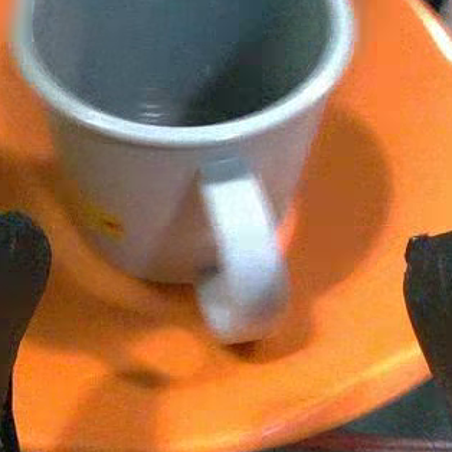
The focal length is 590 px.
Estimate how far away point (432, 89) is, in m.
0.185
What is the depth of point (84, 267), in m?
0.195
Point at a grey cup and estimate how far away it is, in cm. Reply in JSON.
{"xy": [186, 104], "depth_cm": 20.2}
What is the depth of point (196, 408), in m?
0.142
